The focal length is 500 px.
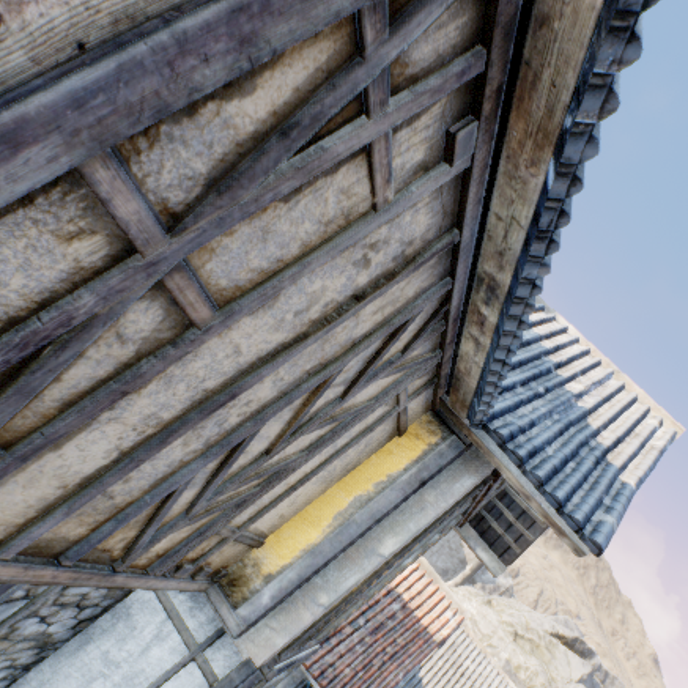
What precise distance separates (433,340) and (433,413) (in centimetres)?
162

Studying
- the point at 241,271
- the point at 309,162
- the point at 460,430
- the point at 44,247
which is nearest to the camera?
the point at 44,247

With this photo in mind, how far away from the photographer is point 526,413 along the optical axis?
5.32 m

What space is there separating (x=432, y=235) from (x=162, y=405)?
159 centimetres

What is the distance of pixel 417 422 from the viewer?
5.24 m

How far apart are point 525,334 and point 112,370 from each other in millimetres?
6028

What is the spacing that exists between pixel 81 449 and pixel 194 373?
0.55 metres

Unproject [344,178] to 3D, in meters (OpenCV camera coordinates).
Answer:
(0.01, -0.61, 2.02)

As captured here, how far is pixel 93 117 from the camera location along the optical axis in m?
1.31

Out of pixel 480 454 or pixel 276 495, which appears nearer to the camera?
pixel 276 495

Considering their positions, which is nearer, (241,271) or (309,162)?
(309,162)

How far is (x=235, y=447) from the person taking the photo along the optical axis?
3014mm

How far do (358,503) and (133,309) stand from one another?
3.64 m

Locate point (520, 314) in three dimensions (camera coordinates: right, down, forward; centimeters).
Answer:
(104, -17, 293)

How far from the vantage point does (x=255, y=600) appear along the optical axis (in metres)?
4.55

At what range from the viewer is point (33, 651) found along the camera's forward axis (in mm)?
4777

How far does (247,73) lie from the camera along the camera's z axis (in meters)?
1.51

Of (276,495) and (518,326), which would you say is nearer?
(518,326)

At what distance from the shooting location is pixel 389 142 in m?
2.00

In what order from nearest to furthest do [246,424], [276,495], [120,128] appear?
1. [120,128]
2. [246,424]
3. [276,495]

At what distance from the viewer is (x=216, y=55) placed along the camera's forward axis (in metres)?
1.38

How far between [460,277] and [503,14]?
1.54 meters

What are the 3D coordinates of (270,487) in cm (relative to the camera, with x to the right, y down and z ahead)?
(-55, 110, 379)
